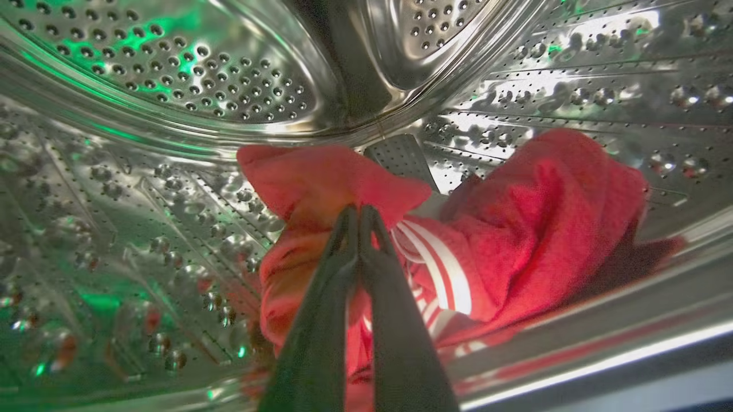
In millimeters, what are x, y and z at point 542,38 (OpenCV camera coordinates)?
(188, -170, 292)

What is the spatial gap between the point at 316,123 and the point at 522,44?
24.9cm

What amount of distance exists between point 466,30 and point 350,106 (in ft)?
0.503

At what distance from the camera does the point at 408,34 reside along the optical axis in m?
0.292

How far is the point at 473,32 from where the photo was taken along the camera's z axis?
1.008ft

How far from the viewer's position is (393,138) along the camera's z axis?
35.1 centimetres

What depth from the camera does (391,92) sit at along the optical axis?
0.344m

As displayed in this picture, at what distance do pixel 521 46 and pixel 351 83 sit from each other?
0.629 feet

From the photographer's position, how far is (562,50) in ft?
0.931

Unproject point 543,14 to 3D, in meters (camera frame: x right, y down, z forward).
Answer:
(0.186, -0.193, 0.285)

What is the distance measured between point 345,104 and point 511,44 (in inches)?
7.82

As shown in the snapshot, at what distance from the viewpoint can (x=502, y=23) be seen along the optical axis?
301 mm

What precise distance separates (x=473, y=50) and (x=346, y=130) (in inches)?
6.92

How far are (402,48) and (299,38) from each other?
10.8 centimetres

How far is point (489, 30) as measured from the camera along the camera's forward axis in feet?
1.002

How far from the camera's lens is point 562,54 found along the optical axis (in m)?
0.283

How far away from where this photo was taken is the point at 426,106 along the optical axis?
1.165 ft

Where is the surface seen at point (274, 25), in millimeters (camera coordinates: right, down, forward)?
(-82, -161, 258)
